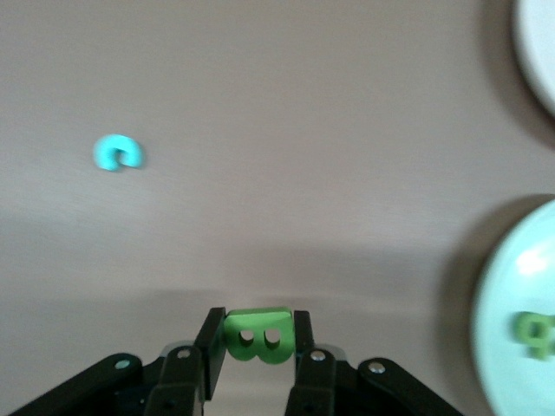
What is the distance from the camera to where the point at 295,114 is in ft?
0.778

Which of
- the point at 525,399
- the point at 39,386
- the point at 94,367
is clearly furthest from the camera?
the point at 525,399

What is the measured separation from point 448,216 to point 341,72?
0.434 ft

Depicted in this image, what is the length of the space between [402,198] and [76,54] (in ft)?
0.802

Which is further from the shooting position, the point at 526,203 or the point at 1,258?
the point at 526,203

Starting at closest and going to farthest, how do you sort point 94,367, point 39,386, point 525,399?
point 94,367 < point 39,386 < point 525,399

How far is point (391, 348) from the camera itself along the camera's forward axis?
0.237m

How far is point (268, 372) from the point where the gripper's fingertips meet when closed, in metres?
0.077

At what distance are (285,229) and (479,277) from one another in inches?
5.89

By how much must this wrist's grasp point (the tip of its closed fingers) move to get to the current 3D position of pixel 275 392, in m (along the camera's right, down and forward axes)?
(0.007, 0.059, 0.061)

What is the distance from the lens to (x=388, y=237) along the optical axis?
241 millimetres

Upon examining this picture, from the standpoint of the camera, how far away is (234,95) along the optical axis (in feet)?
0.763

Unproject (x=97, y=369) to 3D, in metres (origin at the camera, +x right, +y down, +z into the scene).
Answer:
(-0.061, 0.053, 0.111)

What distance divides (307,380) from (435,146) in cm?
20.8

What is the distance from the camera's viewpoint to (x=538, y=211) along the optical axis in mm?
232

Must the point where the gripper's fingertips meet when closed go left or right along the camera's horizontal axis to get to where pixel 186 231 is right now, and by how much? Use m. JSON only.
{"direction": "left", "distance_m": 0.052}

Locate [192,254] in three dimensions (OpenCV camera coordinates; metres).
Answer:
(-0.059, 0.028, 0.223)

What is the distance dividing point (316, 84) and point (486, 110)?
134 mm

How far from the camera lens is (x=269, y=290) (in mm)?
228

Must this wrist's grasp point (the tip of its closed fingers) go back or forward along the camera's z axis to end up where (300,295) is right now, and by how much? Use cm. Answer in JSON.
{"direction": "forward", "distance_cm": 6.7}

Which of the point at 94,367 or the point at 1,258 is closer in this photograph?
the point at 94,367

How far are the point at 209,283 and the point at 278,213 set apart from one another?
66 millimetres

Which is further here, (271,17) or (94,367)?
(271,17)

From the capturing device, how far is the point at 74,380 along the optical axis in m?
0.107

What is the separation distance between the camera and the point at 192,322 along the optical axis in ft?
0.725

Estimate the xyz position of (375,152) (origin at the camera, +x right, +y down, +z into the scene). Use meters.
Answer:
(0.069, -0.043, 0.243)

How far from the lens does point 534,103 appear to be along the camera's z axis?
0.262m
